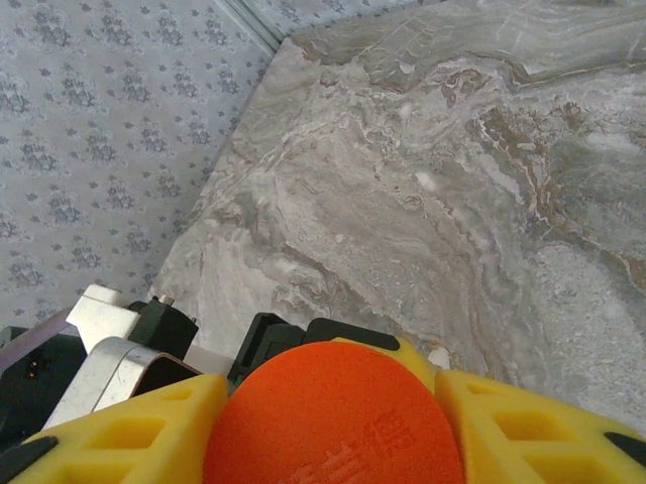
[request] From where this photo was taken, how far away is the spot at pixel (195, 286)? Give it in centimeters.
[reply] Approximately 59.7 cm
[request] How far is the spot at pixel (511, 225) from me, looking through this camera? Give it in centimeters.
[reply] Approximately 33.3 cm
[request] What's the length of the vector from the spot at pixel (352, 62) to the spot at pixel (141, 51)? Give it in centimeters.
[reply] Approximately 35.8 cm
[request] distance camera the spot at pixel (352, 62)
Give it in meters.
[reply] Approximately 0.577 m
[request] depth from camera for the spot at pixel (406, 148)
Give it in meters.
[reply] Approximately 0.442 m
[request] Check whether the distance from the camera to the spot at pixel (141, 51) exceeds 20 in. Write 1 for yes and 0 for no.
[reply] 1
